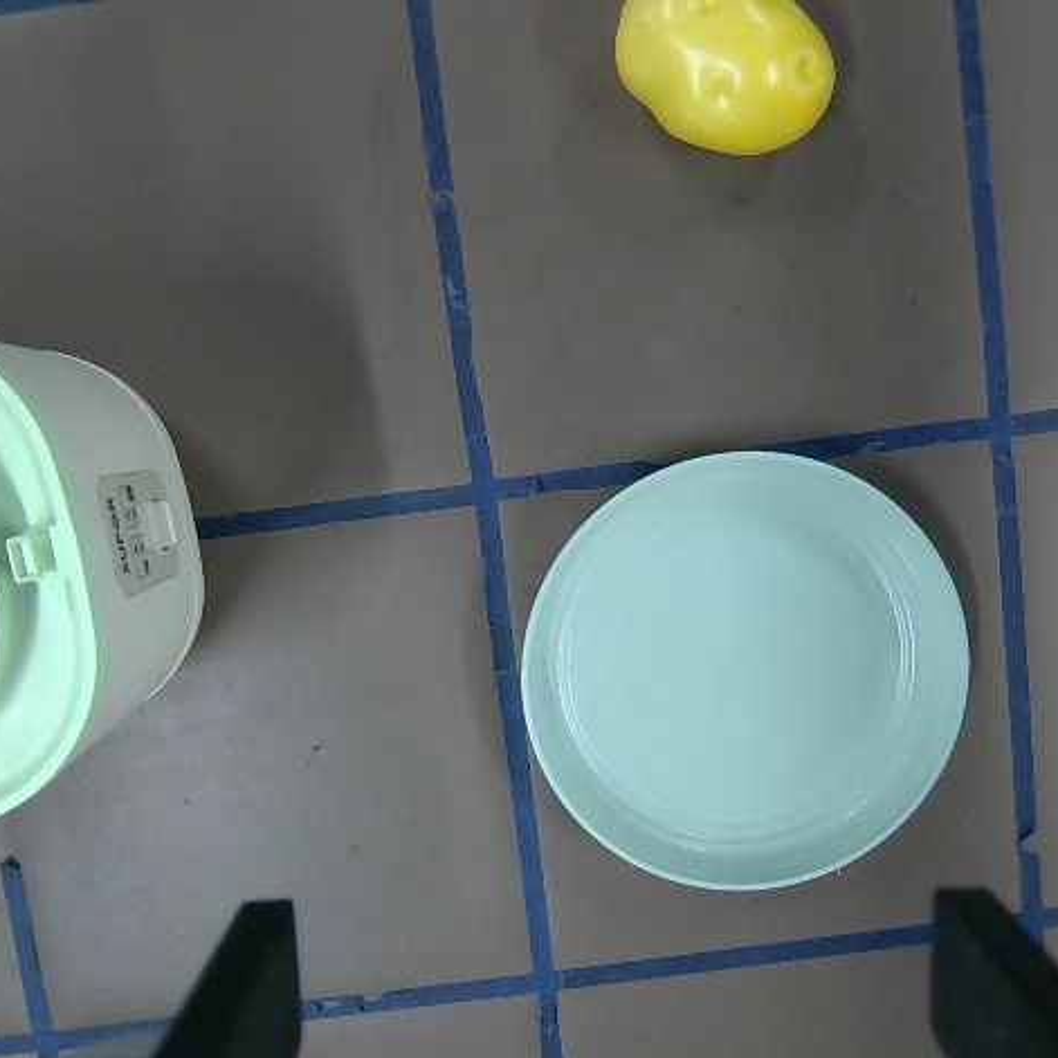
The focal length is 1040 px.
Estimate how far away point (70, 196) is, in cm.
46.2
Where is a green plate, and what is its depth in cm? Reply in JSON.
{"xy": [746, 661], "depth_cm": 48.2}
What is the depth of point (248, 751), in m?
0.49
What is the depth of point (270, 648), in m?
0.49
